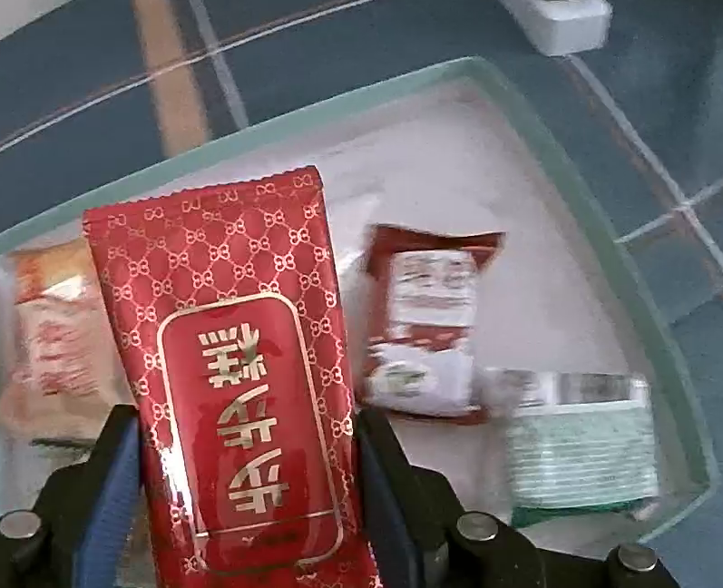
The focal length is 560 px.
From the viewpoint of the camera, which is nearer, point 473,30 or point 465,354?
point 465,354

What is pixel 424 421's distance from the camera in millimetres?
215

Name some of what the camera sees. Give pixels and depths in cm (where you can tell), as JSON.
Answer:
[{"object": "glass tray", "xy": [677, 387]}, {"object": "white-and-red sachet", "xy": [423, 333], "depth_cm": 21.0}, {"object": "red gold-patterned packet", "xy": [246, 406], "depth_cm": 11.5}]

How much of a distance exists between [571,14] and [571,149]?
0.285 feet

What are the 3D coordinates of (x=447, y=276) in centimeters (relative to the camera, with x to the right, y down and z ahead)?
(3.4, -0.7, 22.0)

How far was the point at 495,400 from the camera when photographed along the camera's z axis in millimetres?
206

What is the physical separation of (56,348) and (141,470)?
12.2 cm

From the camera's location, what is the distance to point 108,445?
0.313 feet

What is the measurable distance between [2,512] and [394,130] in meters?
0.270

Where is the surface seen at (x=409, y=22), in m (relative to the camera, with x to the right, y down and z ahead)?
(0.037, -0.170, 0.323)

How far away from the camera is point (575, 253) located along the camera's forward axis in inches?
9.60

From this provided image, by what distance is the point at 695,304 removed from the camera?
0.760 feet

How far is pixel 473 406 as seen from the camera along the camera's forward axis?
0.670 feet

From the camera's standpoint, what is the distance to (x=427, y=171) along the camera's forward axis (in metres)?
0.271

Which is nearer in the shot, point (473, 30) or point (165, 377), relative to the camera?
point (165, 377)

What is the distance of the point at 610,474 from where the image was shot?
0.596 ft

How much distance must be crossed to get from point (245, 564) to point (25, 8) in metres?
0.483

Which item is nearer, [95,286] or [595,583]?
[595,583]
